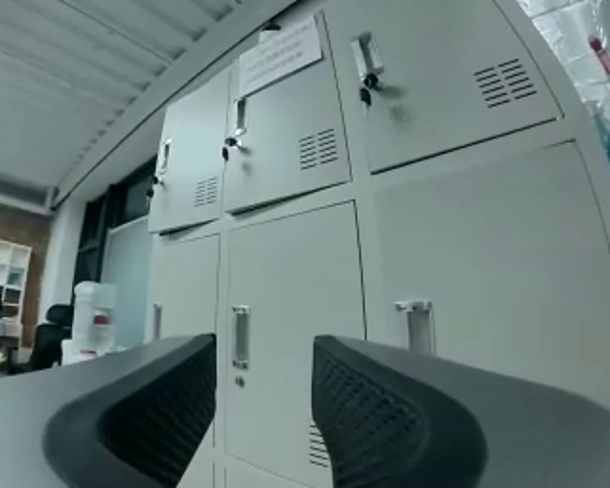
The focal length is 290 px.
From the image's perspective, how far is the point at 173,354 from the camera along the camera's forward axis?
88 mm

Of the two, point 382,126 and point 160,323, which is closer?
point 382,126

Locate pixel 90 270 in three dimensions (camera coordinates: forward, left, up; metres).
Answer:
(2.867, 2.501, -0.398)

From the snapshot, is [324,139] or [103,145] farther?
[103,145]

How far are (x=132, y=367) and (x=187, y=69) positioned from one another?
207.6 cm

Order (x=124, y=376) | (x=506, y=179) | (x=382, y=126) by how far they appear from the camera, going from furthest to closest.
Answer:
1. (x=382, y=126)
2. (x=506, y=179)
3. (x=124, y=376)

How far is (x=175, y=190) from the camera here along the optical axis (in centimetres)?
66.0

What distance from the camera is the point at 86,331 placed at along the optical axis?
1.48 metres

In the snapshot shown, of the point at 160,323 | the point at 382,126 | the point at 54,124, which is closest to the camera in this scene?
the point at 382,126

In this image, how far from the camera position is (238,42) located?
1.38 meters

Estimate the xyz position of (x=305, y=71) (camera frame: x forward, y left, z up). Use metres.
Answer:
(0.500, -0.007, 0.336)

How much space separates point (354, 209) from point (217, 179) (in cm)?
33.3

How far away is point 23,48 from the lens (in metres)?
1.15

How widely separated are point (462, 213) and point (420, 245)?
0.06 meters

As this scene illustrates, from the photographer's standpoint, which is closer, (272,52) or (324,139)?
(324,139)

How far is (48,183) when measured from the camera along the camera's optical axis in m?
3.15

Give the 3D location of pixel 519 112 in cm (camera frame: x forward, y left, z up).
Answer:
(29.8, -27.4, 15.0)

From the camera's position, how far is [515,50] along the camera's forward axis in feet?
0.98

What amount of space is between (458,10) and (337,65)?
229 mm

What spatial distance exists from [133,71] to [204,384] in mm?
2403

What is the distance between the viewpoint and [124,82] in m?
1.75

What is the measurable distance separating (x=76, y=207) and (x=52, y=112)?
1.73 m

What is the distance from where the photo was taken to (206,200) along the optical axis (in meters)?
0.60
